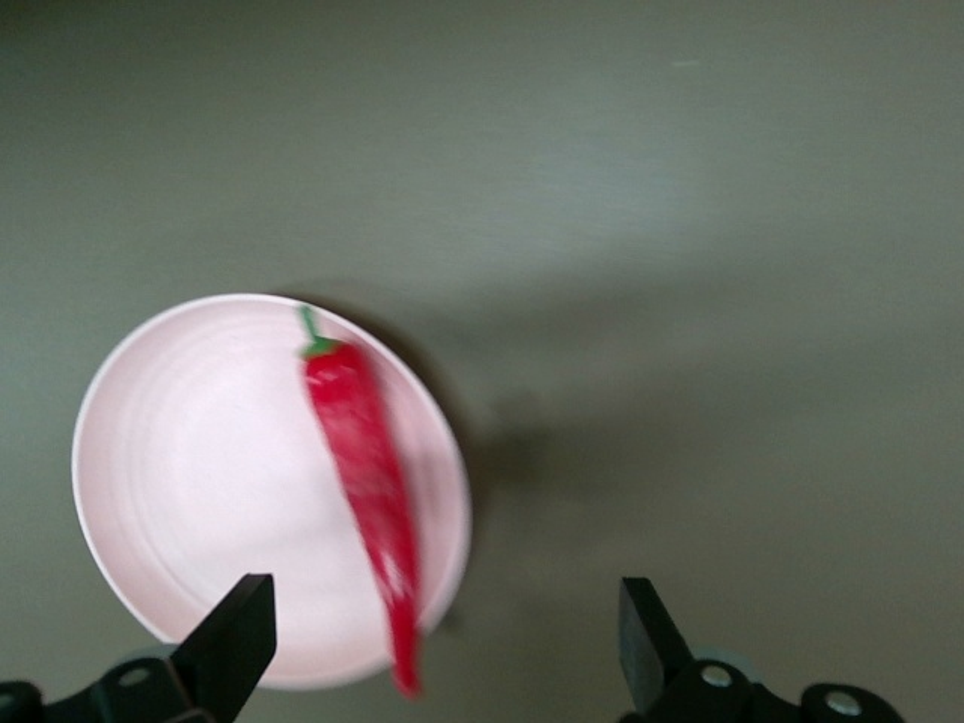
If the pale pink plate @ (x=196, y=466) were shoved to the left across the picture, would it head toward the middle or the edge?
The edge.
If the camera were rotated 180 degrees about its viewing axis, would the red chili pepper @ (x=363, y=451) appear to the right of the gripper?
Yes.
